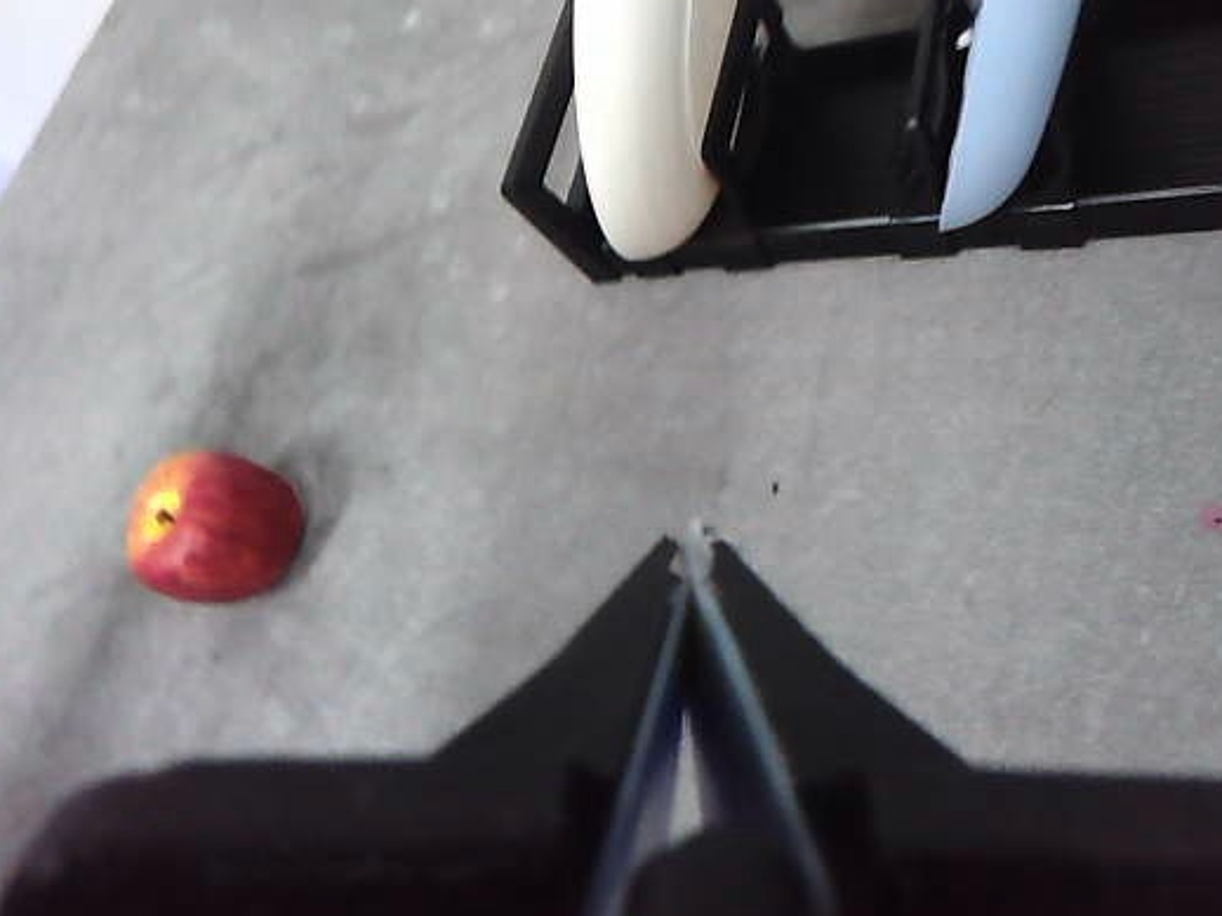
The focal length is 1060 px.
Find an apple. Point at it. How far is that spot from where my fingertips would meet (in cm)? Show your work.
Where the fingertips would meet: pixel (703, 559), depth ≈ 13.4 cm
Apple: pixel (215, 526), depth ≈ 48.7 cm
Ahead = object depth - fingertip depth = 48.7 - 13.4 = 35.3 cm
Right of the fingertips ≈ -22.3 cm
Down from the fingertips ≈ 5.3 cm
Total distance = sqrt(ahead^2 + right^2 + down^2) = sqrt(35.3^2 + (-22.3)^2 + 5.3^2) = 42.1 cm
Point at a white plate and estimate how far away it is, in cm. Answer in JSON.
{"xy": [665, 15], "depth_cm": 36.1}
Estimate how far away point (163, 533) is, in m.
0.486
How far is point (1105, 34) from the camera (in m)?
0.445
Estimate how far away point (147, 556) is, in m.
0.487
